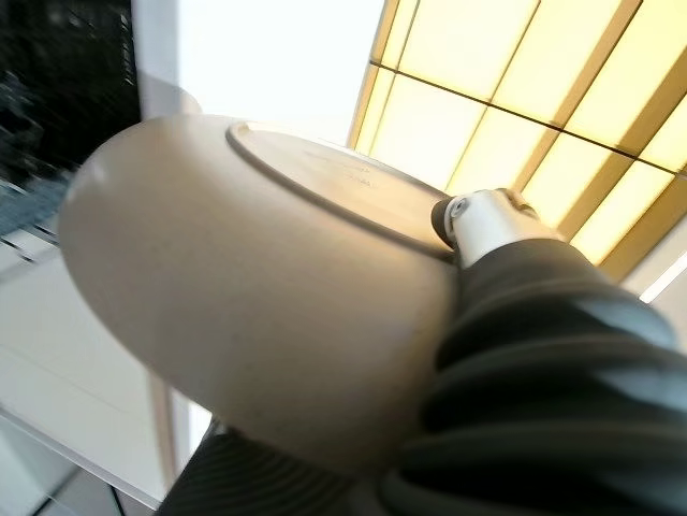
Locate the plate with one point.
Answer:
(248, 291)

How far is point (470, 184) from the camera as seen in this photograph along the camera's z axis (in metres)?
0.81
